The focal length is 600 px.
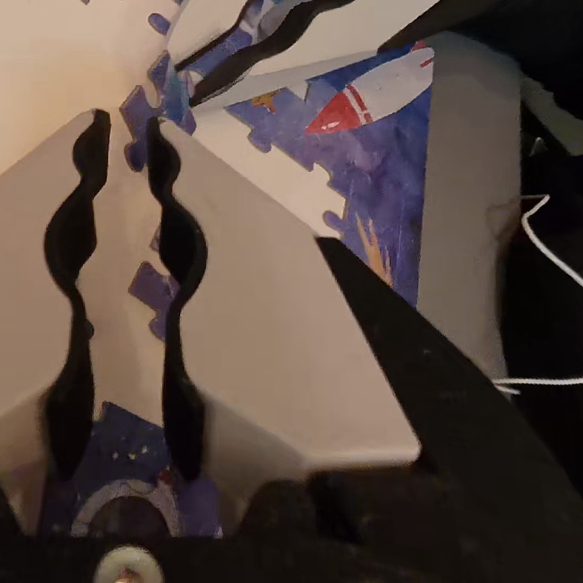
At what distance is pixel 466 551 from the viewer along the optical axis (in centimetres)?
6.8

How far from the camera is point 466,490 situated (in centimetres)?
7.3

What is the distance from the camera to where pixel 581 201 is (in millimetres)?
333

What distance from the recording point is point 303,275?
9.2 cm

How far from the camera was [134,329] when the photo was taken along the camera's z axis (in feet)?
0.54

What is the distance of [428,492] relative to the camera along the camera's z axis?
72 mm

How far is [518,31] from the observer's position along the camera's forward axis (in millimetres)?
358
